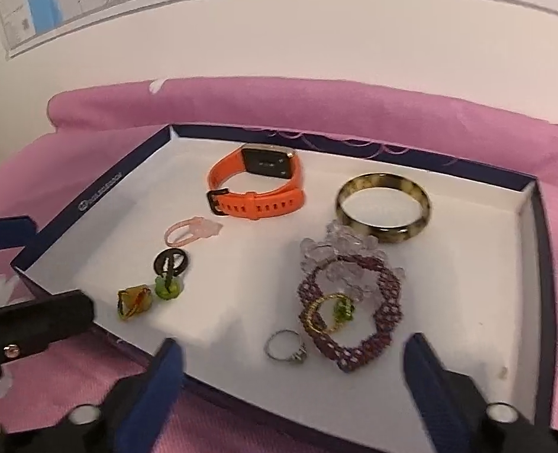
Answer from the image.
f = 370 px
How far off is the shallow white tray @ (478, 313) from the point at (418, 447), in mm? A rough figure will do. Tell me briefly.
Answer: Just about 76mm.
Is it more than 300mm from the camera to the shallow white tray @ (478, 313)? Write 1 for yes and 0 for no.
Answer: 0
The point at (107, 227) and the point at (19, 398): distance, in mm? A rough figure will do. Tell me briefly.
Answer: Roughly 140mm.
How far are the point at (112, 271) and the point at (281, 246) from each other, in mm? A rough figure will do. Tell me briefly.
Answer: Straight line: 111mm.
